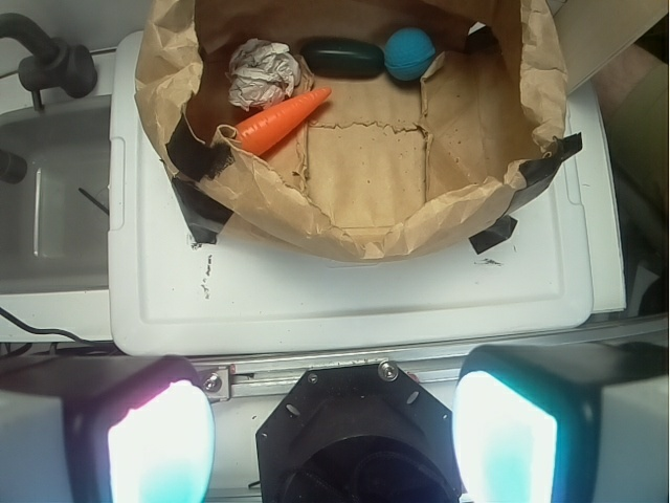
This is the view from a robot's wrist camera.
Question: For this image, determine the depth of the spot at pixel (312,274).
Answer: approximately 28.4 centimetres

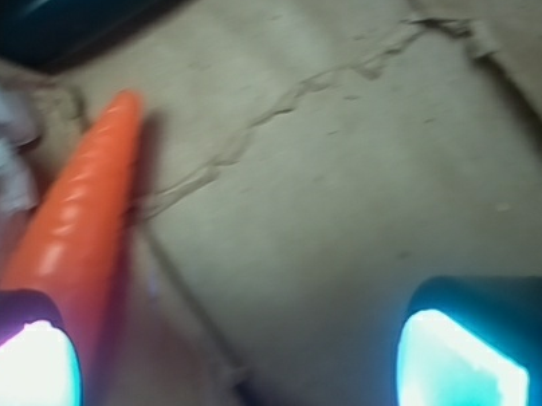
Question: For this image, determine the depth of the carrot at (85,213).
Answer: approximately 9.9 centimetres

